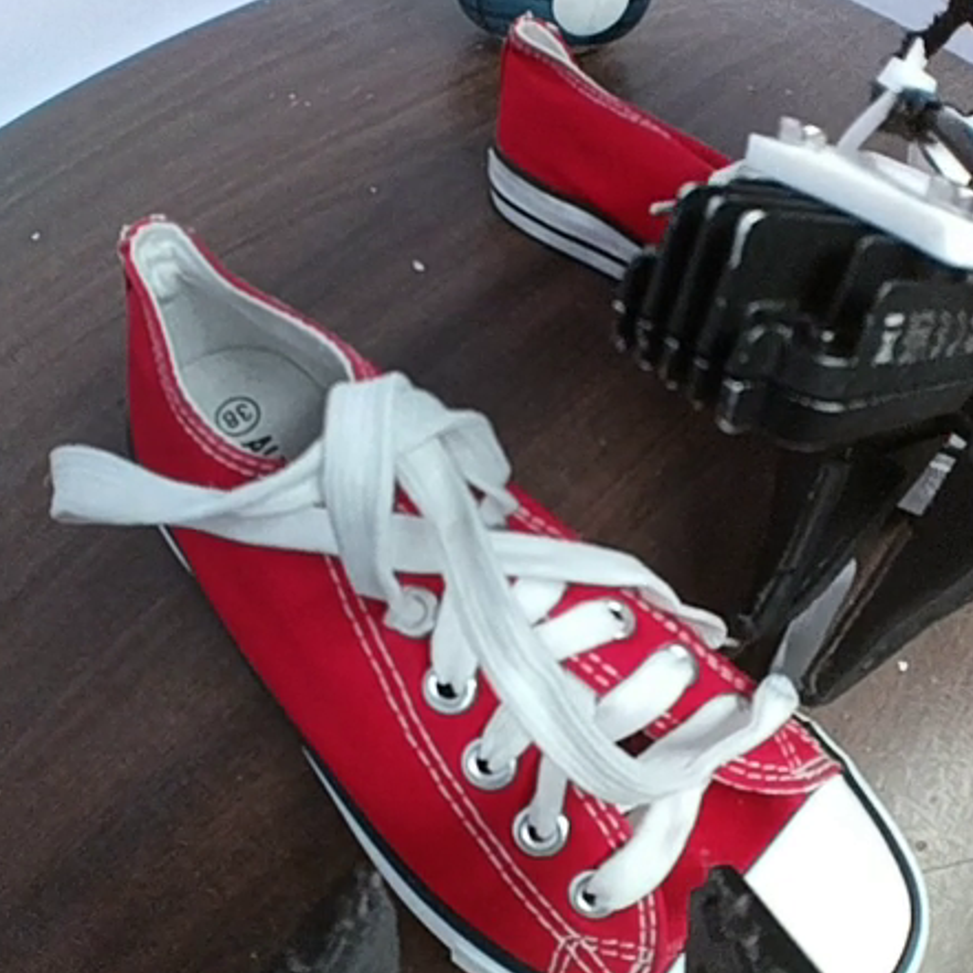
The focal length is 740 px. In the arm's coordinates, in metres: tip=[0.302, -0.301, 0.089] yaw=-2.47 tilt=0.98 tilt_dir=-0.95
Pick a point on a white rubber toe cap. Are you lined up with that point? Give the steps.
White rubber toe cap: pixel (835, 881)
Going straight down, the gripper lands at: (525, 908)
Gap right in the picture ≈ 0.061 m
Gap up in the picture ≈ 0.001 m
Picture right, in the arm's axes = (cos(yaw), sin(yaw)) = (cos(-2.47), sin(-2.47)) = (-0.783, -0.622)
Picture up, in the arm's axes = (-sin(yaw), cos(yaw)) = (0.622, -0.783)
Move = gap right · picture right + gap up · picture up = 0.061 · (-0.783, -0.622) + 0.001 · (0.622, -0.783) = (-0.047, -0.039) m
New position = tip + move = (0.302, -0.301) + (-0.047, -0.039) = (0.255, -0.340) m
Distance to move = √((-0.047)² + (-0.039)²) = 0.061 m
Lined up (within 0.02 m)? 0.061 ≥ 0.02, so no
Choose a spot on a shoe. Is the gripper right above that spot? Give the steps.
Shoe: pixel (541, 749)
Going straight down, the gripper lands at: (525, 908)
Gap right in the picture ≈ 0.002 m
Gap up in the picture ≈ 0.029 m
Picture right, in the arm's axes = (cos(yaw), sin(yaw)) = (cos(-2.47), sin(-2.47)) = (-0.783, -0.622)
Picture up, in the arm's axes = (-sin(yaw), cos(yaw)) = (0.622, -0.783)
Move = gap right · picture right + gap up · picture up = 0.002 · (-0.783, -0.622) + 0.029 · (0.622, -0.783) = (0.016, -0.024) m
New position = tip + move = (0.302, -0.301) + (0.016, -0.024) = (0.318, -0.325) m
Distance to move = √(0.016² + (-0.024)²) = 0.029 m
Lined up (within 0.02 m)? 0.029 ≥ 0.02, so no
